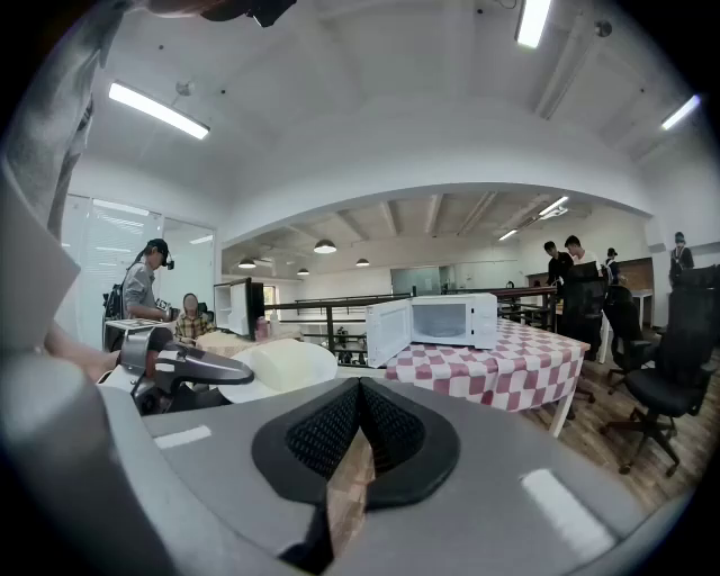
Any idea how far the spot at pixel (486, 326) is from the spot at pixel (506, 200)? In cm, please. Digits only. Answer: 504.0
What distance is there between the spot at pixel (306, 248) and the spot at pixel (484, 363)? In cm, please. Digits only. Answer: 596.8
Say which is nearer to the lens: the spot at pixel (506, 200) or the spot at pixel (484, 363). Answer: spot at pixel (484, 363)
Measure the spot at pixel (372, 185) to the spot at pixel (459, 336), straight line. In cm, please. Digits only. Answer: 181.0
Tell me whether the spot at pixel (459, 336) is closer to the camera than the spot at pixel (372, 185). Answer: yep
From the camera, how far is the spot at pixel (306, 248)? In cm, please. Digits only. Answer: 572.4
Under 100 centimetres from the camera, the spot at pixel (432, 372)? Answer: yep
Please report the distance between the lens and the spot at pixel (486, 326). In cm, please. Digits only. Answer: 65.9
